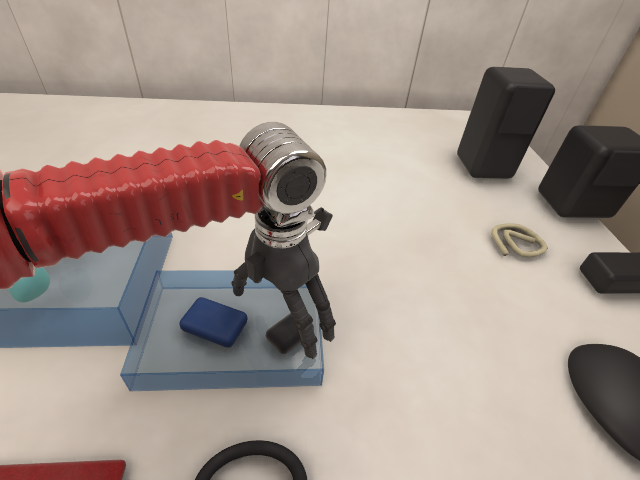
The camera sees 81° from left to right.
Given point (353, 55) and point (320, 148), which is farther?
point (353, 55)

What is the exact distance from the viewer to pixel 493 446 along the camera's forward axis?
484 millimetres

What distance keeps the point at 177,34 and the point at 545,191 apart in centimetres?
111.5

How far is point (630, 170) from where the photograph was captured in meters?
0.757

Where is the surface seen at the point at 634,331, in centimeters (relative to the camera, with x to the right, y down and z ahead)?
(53.1, 15.4, 63.4)

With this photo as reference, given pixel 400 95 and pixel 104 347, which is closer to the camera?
pixel 104 347

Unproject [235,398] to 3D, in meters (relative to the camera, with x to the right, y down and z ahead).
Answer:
(-0.114, 0.214, 0.507)

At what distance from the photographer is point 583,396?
1.727 feet

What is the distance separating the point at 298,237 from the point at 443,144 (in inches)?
32.01

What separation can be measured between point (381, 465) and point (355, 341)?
6.82 inches

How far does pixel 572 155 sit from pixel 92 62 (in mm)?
1355

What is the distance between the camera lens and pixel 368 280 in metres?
0.680

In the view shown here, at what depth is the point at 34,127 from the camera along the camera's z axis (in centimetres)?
100.3

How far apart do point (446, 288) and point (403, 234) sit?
6.00 inches

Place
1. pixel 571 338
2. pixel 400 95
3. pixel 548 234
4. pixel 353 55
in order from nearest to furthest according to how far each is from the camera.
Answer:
1. pixel 571 338
2. pixel 548 234
3. pixel 353 55
4. pixel 400 95

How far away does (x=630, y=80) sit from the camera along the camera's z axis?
1.232 meters

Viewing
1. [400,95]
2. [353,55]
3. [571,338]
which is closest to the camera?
[571,338]

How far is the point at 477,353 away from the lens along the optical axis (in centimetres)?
58.3

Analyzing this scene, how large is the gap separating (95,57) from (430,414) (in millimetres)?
1334

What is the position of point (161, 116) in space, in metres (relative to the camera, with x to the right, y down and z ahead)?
(-0.463, -0.360, 1.098)

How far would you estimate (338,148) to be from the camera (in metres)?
1.027

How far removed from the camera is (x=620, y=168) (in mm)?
752

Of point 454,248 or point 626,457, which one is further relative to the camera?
point 454,248
